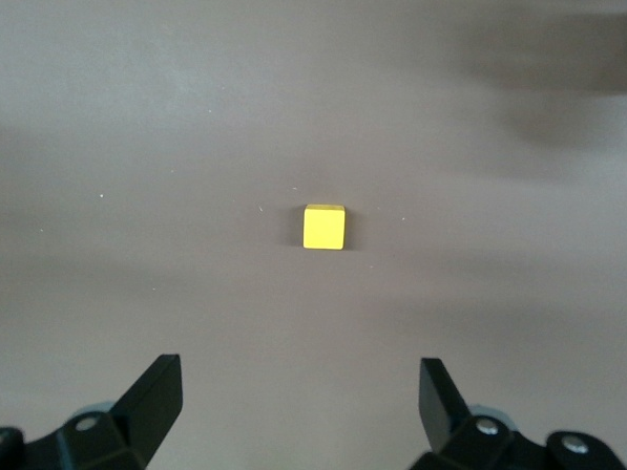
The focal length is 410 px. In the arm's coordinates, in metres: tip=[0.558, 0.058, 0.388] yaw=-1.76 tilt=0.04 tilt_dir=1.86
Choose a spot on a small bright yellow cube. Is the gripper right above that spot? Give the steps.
Small bright yellow cube: pixel (325, 218)
Where the gripper would land: (330, 231)
Offset right in the picture ≈ -0.006 m
Offset up in the picture ≈ 0.015 m
Picture right, in the arm's axes = (cos(yaw), sin(yaw)) = (cos(-1.76), sin(-1.76)) = (-0.188, -0.982)
Picture up, in the arm's axes = (-sin(yaw), cos(yaw)) = (0.982, -0.188)
Move = offset right * picture right + offset up * picture up = -0.006 * (-0.188, -0.982) + 0.015 * (0.982, -0.188) = (0.016, 0.003) m
Goal = tip + move = (0.558, 0.058) + (0.016, 0.003) = (0.574, 0.061) m
Length of the move = sqrt(0.016^2 + 0.003^2) = 0.016 m
Lined up (within 0.02 m)? 0.016 < 0.02, so yes
